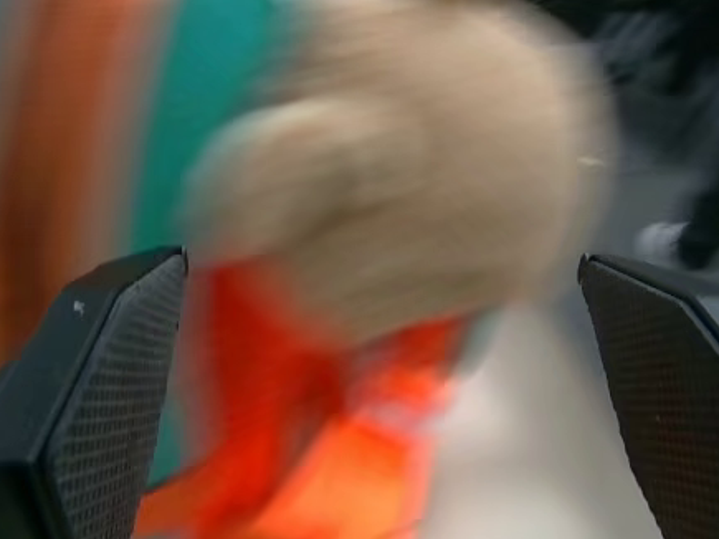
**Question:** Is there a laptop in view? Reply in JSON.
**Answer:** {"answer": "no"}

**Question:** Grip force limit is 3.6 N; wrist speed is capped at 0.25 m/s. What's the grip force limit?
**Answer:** 3.6 N

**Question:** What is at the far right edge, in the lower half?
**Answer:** It is a dark gripper finger with a ridged, textured pad.

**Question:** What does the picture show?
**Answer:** A blurry close-up of a fuzzy beige thing above bright red-orange material, with striped colours behind it and two dark gripper fingers at the sides.

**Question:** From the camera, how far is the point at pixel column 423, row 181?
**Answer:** 124 millimetres.

